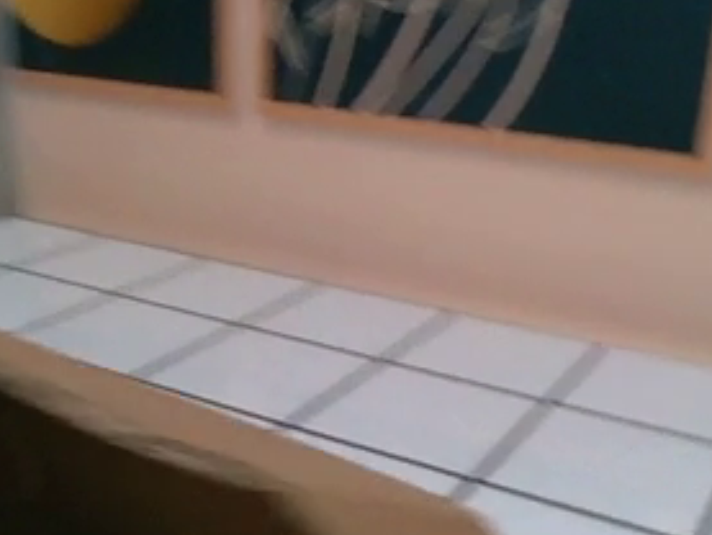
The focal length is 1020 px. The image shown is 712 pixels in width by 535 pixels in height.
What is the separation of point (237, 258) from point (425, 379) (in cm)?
27.5

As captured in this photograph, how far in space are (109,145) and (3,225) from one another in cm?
10.7

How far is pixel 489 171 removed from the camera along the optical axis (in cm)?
67.6

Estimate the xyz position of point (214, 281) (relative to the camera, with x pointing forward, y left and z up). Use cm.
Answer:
(70.7, 9.8, -1.1)

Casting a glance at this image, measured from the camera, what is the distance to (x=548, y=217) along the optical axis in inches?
26.07

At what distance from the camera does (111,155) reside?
32.98 inches

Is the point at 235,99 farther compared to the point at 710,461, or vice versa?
the point at 235,99

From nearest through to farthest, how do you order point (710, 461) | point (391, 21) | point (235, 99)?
point (710, 461), point (391, 21), point (235, 99)

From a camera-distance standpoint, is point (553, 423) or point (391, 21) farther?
point (391, 21)

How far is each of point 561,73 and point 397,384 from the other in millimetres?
227

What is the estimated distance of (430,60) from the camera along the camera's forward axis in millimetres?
680

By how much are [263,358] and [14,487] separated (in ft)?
0.702

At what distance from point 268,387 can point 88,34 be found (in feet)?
1.333

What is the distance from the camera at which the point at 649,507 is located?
434 millimetres

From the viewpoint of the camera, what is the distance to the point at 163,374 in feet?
1.808

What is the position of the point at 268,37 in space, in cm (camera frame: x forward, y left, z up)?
(73.8, 6.2, 16.1)

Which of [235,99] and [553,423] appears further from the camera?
[235,99]

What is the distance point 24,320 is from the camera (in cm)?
62.1

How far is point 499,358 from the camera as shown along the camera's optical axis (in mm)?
591

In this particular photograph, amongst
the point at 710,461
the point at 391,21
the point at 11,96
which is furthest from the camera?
the point at 11,96

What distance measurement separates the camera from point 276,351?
0.591 metres

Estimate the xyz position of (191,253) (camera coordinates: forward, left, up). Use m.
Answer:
(0.813, 0.131, 0.010)
